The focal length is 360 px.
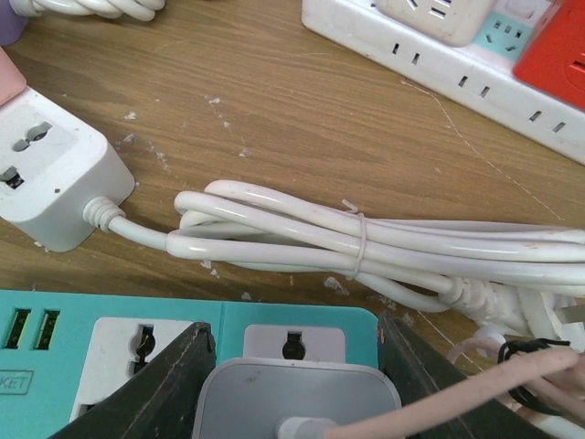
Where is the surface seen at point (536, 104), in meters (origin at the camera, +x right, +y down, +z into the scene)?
(0.126, -0.060, 0.184)

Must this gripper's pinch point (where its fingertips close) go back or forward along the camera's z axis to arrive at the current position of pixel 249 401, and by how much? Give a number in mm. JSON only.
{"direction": "back", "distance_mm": 19}

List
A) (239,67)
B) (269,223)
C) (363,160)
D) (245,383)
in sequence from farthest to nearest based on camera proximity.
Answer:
1. (239,67)
2. (363,160)
3. (269,223)
4. (245,383)

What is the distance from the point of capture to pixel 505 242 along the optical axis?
130 millimetres

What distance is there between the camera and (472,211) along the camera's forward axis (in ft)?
0.591

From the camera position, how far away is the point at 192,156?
18.3 centimetres

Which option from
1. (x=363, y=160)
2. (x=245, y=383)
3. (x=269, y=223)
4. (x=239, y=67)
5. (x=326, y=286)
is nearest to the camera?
(x=245, y=383)

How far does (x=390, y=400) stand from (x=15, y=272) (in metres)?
0.161

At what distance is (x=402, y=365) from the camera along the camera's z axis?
8.0cm

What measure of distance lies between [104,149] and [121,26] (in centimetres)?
12.3

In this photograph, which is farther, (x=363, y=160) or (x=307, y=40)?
(x=307, y=40)

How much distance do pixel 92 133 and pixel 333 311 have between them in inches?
4.79

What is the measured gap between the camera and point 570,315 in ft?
0.430

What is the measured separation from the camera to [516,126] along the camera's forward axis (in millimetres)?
199

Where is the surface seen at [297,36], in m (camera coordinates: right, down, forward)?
(0.002, -0.118, 0.228)

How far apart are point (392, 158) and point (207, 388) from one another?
151mm

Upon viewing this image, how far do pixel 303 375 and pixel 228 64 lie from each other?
7.50 inches

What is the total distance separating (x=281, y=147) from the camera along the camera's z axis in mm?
189

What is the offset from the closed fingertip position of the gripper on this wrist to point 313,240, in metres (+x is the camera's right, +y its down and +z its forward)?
(0.007, -0.026, 0.036)

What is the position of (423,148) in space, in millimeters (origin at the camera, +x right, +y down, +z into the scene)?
(71, -40, 195)

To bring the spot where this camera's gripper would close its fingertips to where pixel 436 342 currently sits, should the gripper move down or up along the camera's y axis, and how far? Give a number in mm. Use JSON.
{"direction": "down", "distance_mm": 19}

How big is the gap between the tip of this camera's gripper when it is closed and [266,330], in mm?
25

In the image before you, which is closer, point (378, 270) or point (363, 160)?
point (378, 270)

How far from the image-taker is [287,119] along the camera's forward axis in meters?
0.198

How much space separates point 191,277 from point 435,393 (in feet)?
0.379

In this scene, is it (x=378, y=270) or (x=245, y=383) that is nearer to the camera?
(x=245, y=383)

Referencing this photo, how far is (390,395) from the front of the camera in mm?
76
